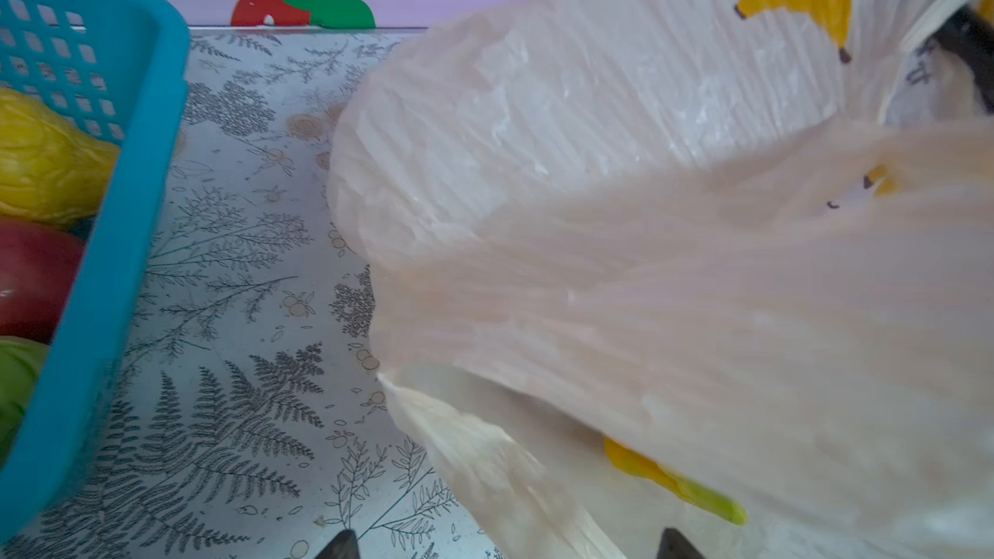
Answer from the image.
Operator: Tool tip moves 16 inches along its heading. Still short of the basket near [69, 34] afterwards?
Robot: nope
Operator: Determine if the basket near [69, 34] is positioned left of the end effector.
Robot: yep
